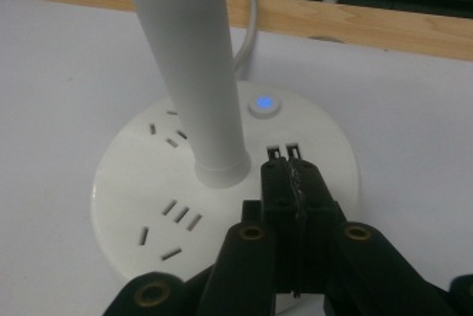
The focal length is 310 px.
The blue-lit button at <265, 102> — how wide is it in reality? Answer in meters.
0.015 m
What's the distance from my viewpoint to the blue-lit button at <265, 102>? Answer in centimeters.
15.3 cm
